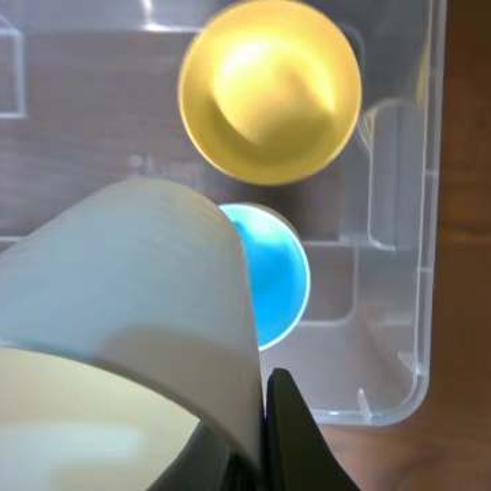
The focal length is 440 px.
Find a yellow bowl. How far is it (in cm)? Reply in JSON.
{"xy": [268, 75], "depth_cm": 32.4}
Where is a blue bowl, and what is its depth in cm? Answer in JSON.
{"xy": [283, 287], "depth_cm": 22.4}
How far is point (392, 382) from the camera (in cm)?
25.9
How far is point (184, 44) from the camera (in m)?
0.353
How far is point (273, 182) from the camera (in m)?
0.298
